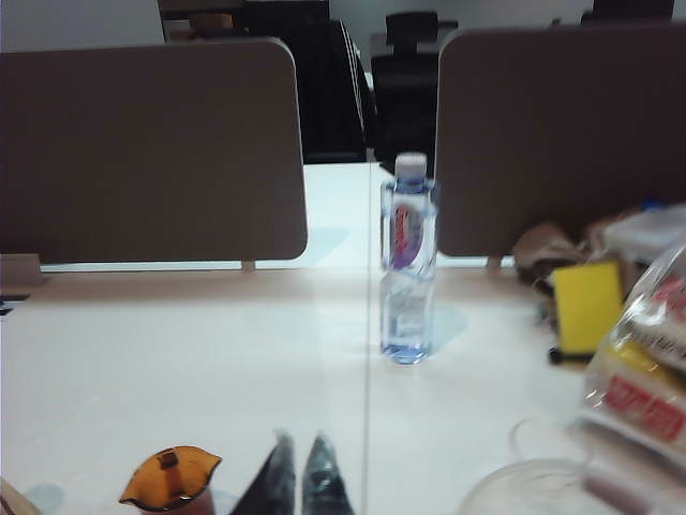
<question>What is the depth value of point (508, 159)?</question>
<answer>0.693 m</answer>
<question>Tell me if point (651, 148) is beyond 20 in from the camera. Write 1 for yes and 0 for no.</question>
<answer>1</answer>
